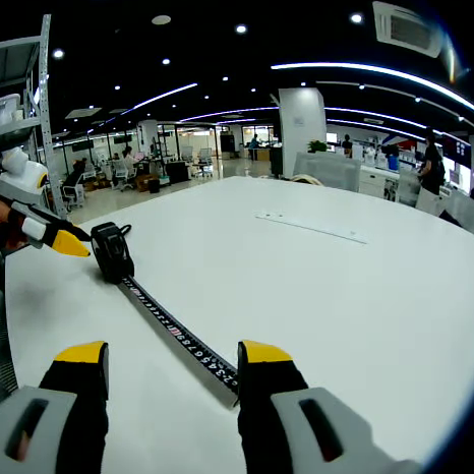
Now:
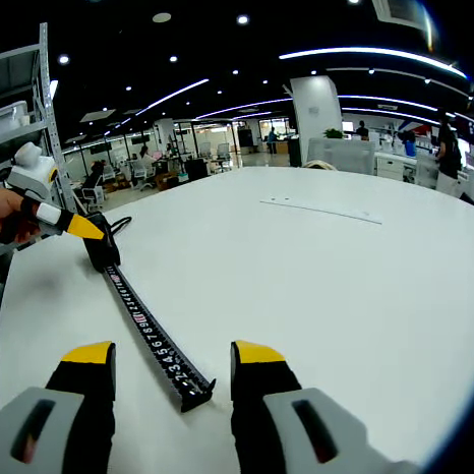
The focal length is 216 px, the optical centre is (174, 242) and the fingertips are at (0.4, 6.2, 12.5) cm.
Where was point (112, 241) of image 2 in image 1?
[126, 254]
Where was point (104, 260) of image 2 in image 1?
[119, 272]
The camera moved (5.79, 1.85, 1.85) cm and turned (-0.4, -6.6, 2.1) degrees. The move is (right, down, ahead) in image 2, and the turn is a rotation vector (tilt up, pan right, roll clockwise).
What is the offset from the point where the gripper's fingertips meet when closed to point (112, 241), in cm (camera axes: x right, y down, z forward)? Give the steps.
Same point in image 1: (126, 254)
Lens distortion: small
With the camera's turn undone = (126, 254) rotated by (0.4, 6.6, -2.1) degrees = (152, 254)
Disparity in x = 152 - 112 = 40 px
Pixels from centre = 152 - 174 = -22 px
Depth = (focal length · move right - pixels from centre · move ahead) / disparity = (216 · 5.79 - (-22) · 1.85) / 40 = (1250.64 - (-40.7)) / 40 = 1291.34 / 40 = 32.3 cm
Right of the camera ≈ -9.5 cm
Down from the camera ≈ -0.2 cm
From the fingertips = (right, down, depth) - fingertips = (-9.5, -0.2, 32.3) - (0.4, 6.2, 12.5) = (-9.9, -6.4, 19.8) cm
Between the fingers? no
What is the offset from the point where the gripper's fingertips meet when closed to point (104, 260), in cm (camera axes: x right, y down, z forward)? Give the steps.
Same point in image 1: (119, 272)
Lens distortion: small
With the camera's turn undone = (119, 272) rotated by (0.4, 6.6, -2.1) degrees = (146, 271)
Disparity in x = 146 - 104 = 42 px
Pixels from centre = 146 - 174 = -28 px
Depth = (focal length · move right - pixels from centre · move ahead) / disparity = (216 · 5.79 - (-28) · 1.85) / 42 = (1250.64 - (-51.8)) / 42 = 1302.44 / 42 = 31.0 cm
Right of the camera ≈ -10.4 cm
Down from the camera ≈ 2.7 cm
From the fingertips = (right, down, depth) - fingertips = (-10.4, 2.7, 31.0) - (0.4, 6.2, 12.5) = (-10.8, -3.5, 18.5) cm
Between the fingers? no
